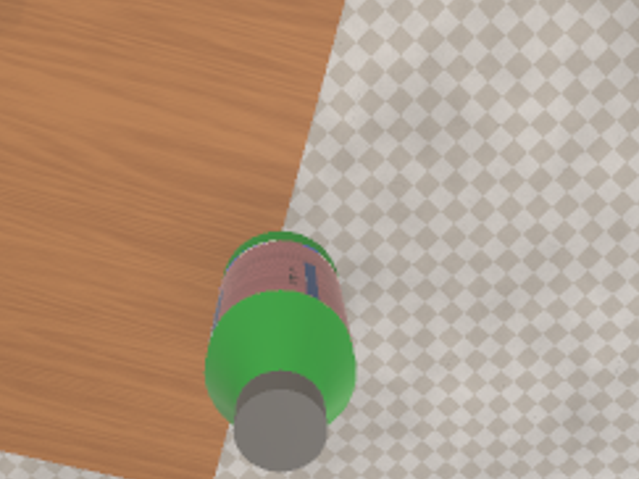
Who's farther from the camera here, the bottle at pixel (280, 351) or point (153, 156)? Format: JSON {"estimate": "point (153, 156)"}
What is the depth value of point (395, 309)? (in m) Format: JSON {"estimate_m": 0.369}
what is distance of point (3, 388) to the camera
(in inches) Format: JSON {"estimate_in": 14.6}
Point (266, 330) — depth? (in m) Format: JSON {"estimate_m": 0.261}
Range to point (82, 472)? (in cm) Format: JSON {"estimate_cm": 38.8}
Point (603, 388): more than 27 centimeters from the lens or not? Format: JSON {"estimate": true}
